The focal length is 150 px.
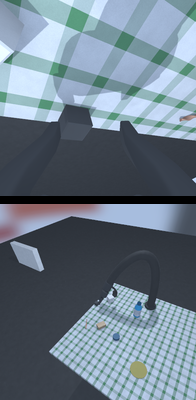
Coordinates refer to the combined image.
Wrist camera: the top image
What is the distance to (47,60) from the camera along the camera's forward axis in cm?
12.8

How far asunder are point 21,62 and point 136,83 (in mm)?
124

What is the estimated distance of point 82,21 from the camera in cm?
11.5

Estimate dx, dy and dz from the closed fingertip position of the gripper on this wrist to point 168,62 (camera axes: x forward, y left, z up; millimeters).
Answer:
(26, -84, 69)

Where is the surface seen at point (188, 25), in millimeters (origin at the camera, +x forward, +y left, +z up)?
(142, -83, 66)

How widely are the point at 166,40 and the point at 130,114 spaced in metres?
0.105

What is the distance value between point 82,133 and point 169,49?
12.7 cm

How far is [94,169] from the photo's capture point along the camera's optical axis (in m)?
2.284

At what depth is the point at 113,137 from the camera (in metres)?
1.762

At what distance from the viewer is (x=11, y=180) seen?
2.77 inches

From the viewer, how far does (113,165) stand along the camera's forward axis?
2.351 m

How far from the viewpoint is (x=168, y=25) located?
0.448 feet

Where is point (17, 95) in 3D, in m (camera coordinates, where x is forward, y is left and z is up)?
(0.145, 0.083, 0.002)

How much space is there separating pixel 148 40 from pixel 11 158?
1869 mm

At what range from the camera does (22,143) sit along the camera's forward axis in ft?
4.691

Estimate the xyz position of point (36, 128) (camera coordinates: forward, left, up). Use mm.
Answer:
(1326, 570, -283)

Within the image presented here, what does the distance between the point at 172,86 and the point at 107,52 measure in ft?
0.351

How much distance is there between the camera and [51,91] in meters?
0.152

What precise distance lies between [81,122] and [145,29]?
108 millimetres
